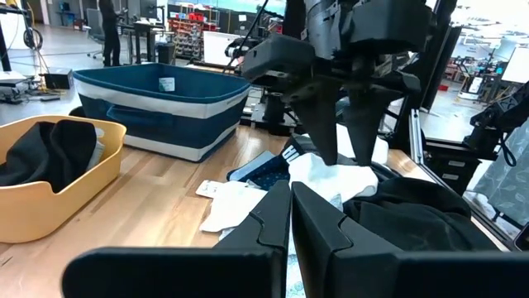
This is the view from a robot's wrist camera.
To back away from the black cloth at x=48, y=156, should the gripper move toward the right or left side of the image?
Right
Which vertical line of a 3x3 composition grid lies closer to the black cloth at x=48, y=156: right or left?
Left
